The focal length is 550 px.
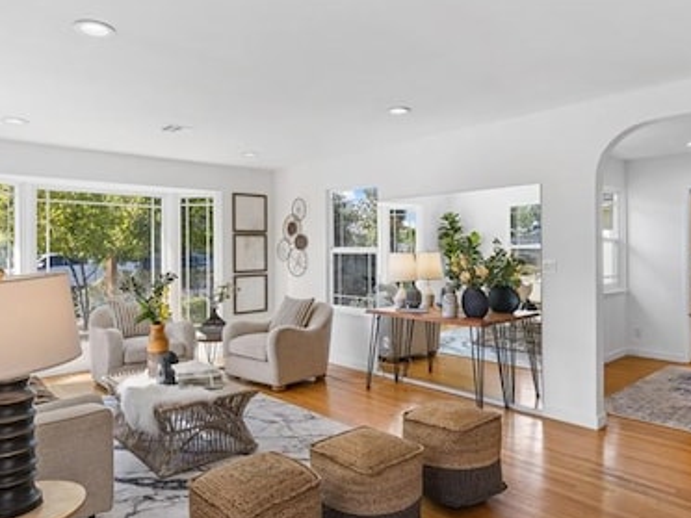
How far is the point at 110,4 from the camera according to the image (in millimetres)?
2329

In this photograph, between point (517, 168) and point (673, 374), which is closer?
point (517, 168)

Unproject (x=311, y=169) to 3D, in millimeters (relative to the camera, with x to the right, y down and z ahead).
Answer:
(-416, -1079, 6558)

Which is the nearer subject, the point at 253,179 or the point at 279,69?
the point at 279,69

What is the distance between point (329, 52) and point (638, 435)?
3336 mm

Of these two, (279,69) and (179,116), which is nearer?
(279,69)

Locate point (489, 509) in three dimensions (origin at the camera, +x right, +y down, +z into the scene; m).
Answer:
(0.75, 1.30, 2.85)

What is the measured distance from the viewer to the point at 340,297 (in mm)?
6342

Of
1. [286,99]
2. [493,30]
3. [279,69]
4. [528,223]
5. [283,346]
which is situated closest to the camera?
[493,30]

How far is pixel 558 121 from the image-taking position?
421 cm

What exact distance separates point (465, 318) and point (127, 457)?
280 centimetres

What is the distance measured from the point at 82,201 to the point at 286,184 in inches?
93.5

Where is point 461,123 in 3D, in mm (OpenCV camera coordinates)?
(995, -1168, 4680)

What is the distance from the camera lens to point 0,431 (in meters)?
1.74

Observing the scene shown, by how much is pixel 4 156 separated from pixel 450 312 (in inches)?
173

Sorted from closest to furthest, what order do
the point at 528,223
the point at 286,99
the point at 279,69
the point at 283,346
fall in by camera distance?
the point at 279,69, the point at 286,99, the point at 283,346, the point at 528,223

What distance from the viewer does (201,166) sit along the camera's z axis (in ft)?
21.5

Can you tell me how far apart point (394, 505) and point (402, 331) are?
3537mm

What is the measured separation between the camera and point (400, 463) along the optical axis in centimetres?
249

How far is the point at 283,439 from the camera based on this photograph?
3.89m

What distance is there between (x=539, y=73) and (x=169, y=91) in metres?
2.37

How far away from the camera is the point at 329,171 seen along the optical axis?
20.7 ft

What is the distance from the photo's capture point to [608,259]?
656 cm
